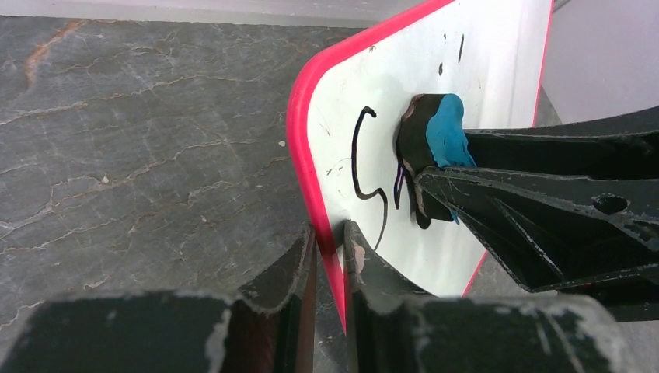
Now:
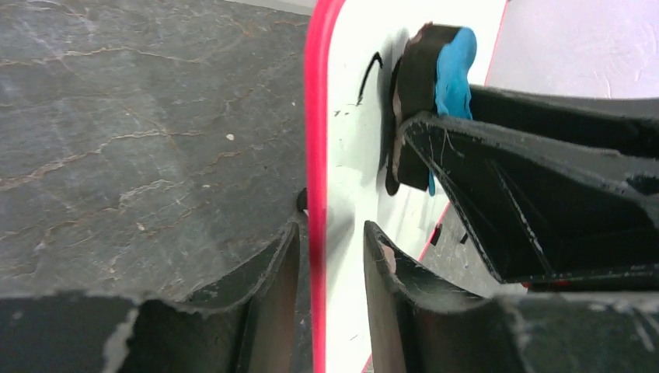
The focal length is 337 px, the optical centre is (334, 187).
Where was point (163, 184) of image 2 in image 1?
[223, 184]
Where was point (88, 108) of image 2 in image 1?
[168, 125]
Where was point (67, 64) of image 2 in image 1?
[155, 93]
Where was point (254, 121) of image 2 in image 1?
hidden
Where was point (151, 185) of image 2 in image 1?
[213, 185]
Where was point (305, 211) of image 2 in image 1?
hidden
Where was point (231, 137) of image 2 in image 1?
[282, 143]
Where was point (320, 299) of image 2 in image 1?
moved
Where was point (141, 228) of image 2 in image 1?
[204, 220]
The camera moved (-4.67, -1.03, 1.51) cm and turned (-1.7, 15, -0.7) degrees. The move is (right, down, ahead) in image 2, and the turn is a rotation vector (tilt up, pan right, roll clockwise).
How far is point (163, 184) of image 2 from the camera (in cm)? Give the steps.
In image 1: (223, 184)
Lens distortion: small
Corrected for the turn = (223, 184) rotated by (1.7, -15, 0.7) degrees = (113, 171)
Parallax in x = 113 − 163 = -50 px
Pixels from centre = 113 − 334 = -221 px
Depth = (focal length × move right − pixels from centre × move ahead) / parallax = (337 × (-4.67) − (-221) × 1.51) / (-50) = (-1573.79 − (-333.71)) / (-50) = -1240.08 / (-50) = 24.8 cm
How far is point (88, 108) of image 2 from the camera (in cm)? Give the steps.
In image 1: (168, 125)
Lens distortion: small
Corrected for the turn = (168, 125) rotated by (1.7, -15, 0.7) degrees = (38, 98)
Parallax in x = 38 − 88 = -50 px
Pixels from centre = 38 − 334 = -296 px
Depth = (focal length × move right − pixels from centre × move ahead) / parallax = (337 × (-4.67) − (-296) × 1.51) / (-50) = (-1573.79 − (-446.96)) / (-50) = -1126.83 / (-50) = 22.5 cm
